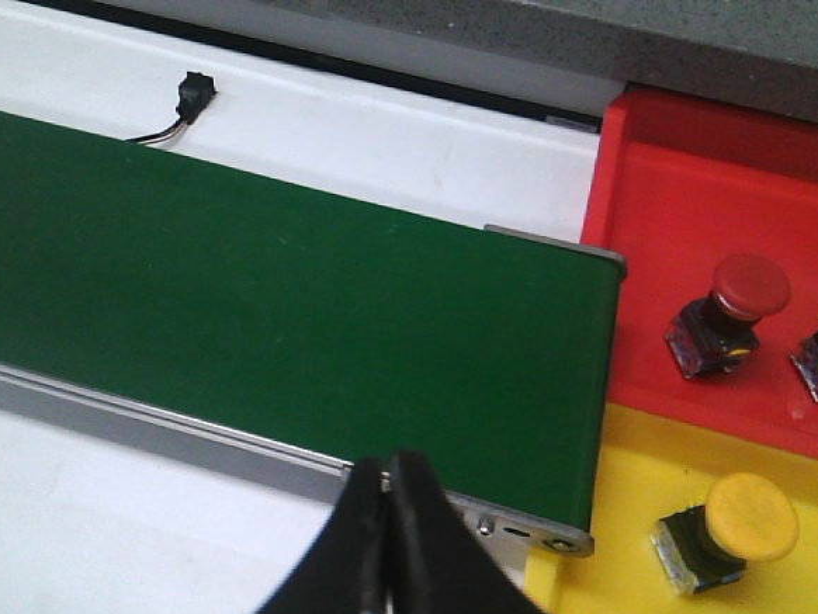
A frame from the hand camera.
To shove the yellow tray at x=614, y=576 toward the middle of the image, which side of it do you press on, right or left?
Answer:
right
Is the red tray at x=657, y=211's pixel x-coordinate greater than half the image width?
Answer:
yes
